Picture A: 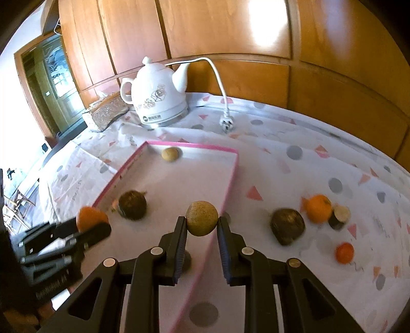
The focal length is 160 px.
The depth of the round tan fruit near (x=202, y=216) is 0.110 metres.
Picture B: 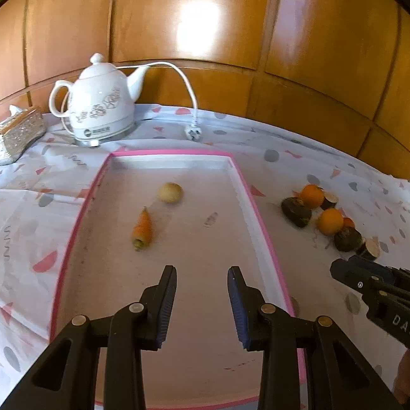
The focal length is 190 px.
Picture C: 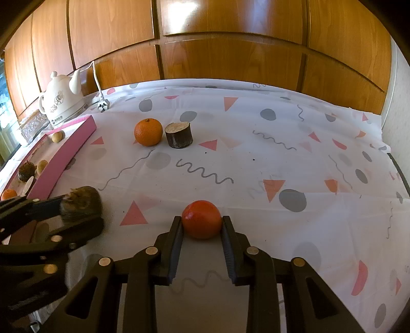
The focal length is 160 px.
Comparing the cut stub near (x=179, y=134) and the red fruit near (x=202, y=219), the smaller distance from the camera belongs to the red fruit.
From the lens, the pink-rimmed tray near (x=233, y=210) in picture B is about 0.238 metres away.
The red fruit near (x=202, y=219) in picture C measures 0.029 metres across.
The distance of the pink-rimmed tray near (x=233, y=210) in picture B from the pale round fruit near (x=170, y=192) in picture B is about 0.081 metres.
